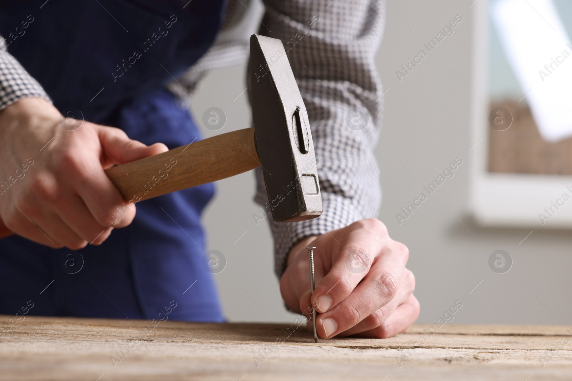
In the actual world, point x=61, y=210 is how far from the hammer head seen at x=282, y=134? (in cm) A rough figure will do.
16 cm
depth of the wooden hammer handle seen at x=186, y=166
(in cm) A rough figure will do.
40 cm
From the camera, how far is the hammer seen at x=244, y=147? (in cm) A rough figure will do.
38 cm
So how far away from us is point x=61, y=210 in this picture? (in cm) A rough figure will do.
41 cm
